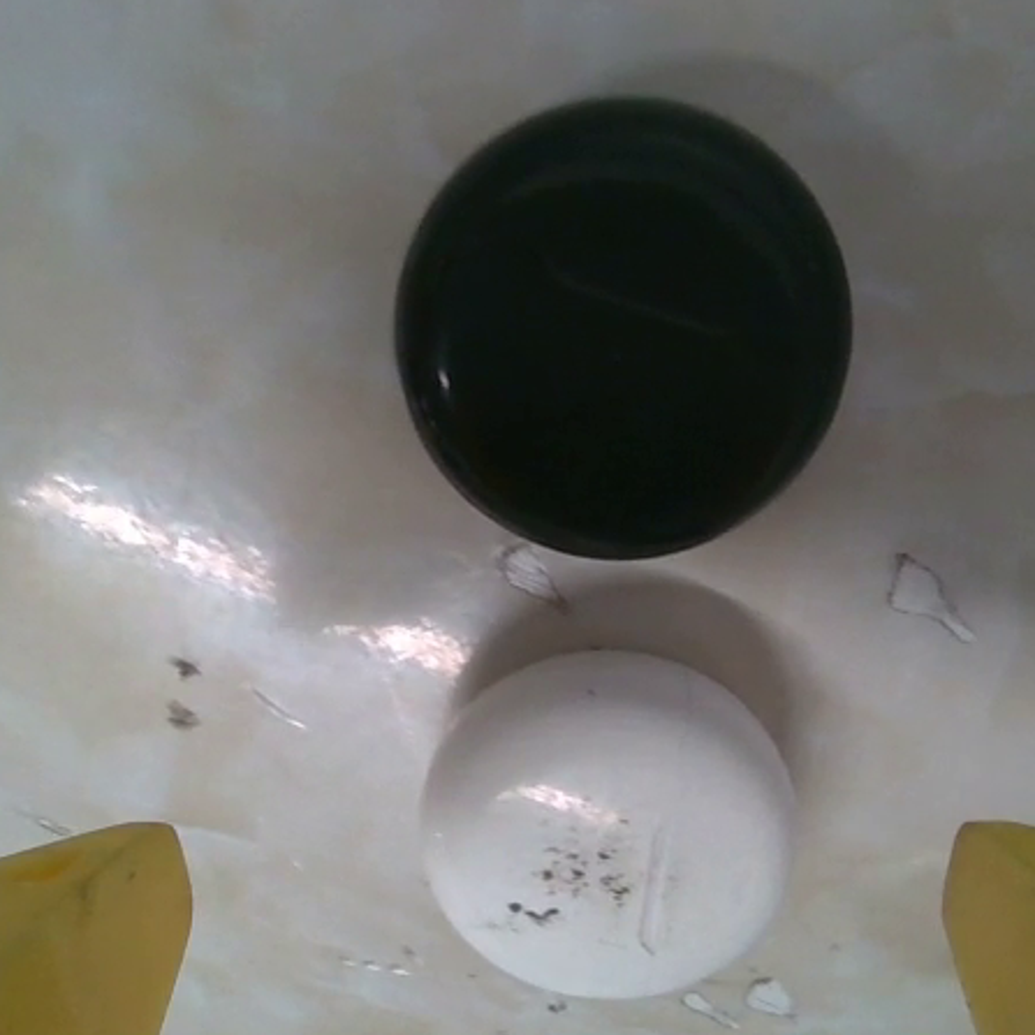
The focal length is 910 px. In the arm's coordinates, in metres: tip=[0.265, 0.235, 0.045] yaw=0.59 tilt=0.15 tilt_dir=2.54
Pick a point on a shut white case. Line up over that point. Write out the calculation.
Shut white case: at (610, 820)
Spot straight below the gripper: (576, 763)
Offset right in the image ≈ 0.004 m
Offset up in the image ≈ -0.008 m
Image right, in the arm's axes = (cos(yaw), sin(yaw)) = (cos(0.59), sin(0.59)) = (0.831, 0.556)
Image up, in the arm's axes = (-sin(yaw), cos(yaw)) = (-0.556, 0.831)
Move = offset right × image right + offset up × image up = 0.004 × (0.831, 0.556) + (-0.008) × (-0.556, 0.831) = (0.008, -0.004) m
Target = tip + move = (0.265, 0.235) + (0.008, -0.004) = (0.273, 0.231) m
Distance to move = √(0.008² + (-0.004)²) = 0.009 m
Lined up to begin with (within 0.02 m)? 0.009 < 0.02, so yes
